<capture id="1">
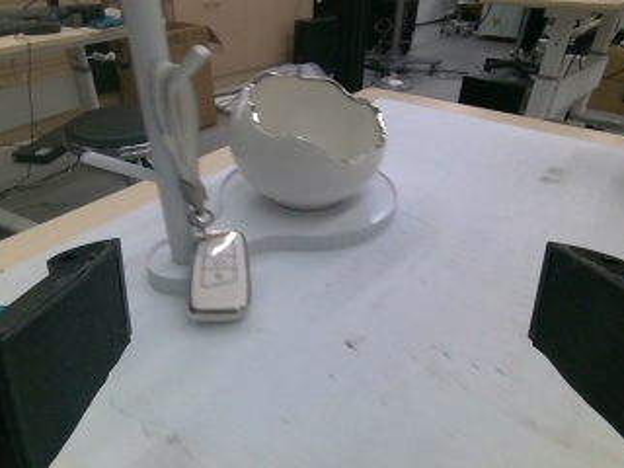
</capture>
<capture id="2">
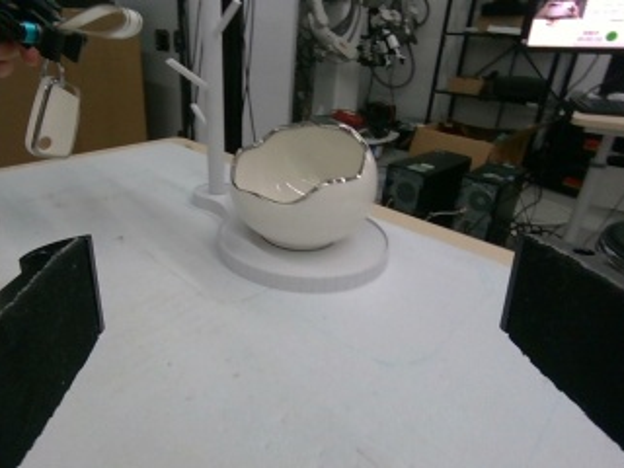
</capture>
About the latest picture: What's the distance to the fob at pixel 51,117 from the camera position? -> Estimated at 344 millimeters.
